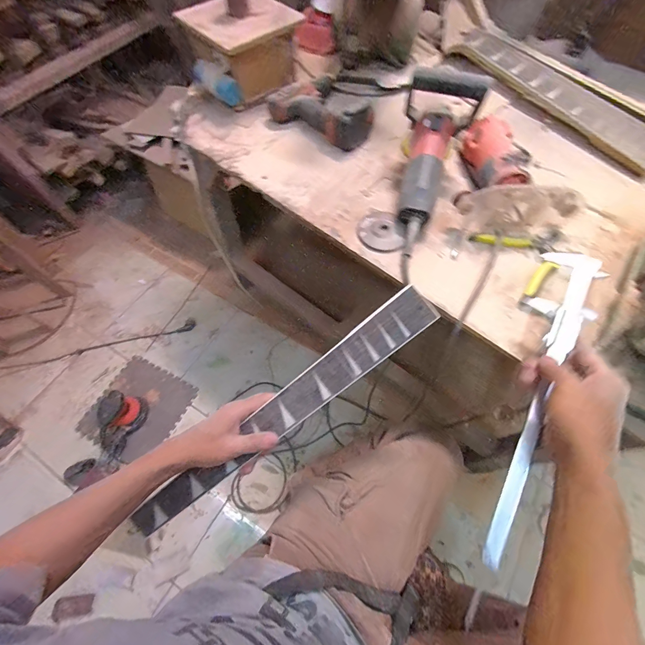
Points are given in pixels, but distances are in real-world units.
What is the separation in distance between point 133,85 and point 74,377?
1.39 metres

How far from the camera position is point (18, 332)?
1222 mm

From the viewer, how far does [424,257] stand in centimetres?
53.1

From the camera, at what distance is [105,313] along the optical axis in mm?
1288

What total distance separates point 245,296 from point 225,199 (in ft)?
1.24

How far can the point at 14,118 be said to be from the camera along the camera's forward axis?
115.8cm

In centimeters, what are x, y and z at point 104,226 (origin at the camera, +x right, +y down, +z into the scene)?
(-100.2, -43.9, 148.7)

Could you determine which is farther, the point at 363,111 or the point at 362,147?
the point at 362,147

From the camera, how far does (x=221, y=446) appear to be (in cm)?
41.3

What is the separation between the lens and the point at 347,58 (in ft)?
2.39

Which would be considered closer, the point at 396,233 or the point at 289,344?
the point at 396,233

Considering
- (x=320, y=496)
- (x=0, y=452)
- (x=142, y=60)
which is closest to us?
(x=320, y=496)

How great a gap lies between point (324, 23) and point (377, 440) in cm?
105.6

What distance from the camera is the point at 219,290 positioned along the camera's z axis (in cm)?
132.0

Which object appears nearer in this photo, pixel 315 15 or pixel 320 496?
pixel 320 496

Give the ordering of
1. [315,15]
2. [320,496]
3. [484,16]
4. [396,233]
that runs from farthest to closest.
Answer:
[315,15] → [484,16] → [396,233] → [320,496]

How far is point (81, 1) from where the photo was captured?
3.627ft

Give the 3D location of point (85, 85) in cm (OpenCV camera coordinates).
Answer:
(-98.6, -98.8, 134.9)

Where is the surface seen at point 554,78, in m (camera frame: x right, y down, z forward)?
(0.481, -0.506, 0.672)

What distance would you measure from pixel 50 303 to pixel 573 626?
166.9 centimetres

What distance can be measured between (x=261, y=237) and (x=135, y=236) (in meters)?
0.70

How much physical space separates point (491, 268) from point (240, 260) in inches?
36.36

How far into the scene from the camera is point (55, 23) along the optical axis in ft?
3.63
